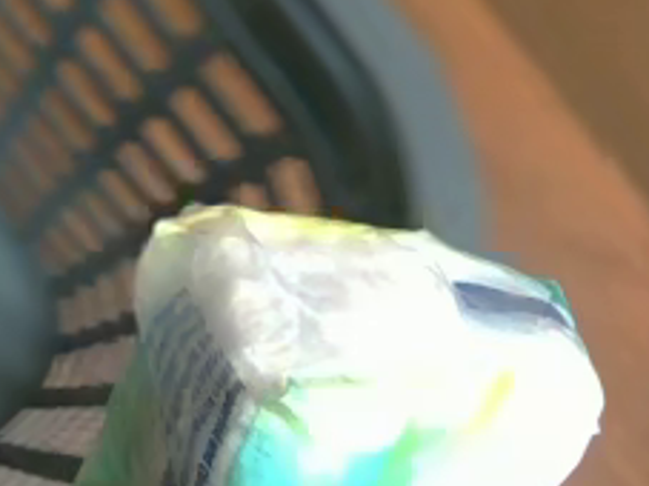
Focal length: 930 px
measured depth of the point at x=141, y=161 = 0.303 meters
estimated depth of the point at x=264, y=167 = 0.260 meters
the point at x=404, y=418 camera depth = 0.085 meters
farther one between the point at x=221, y=238 and the point at x=61, y=430 = the point at x=61, y=430
the point at x=633, y=338 camera range = 0.628 meters
est. distance the point at x=141, y=161 to the point at x=633, y=338 = 0.426 meters
the point at x=607, y=324 depth from viewpoint = 0.620 meters
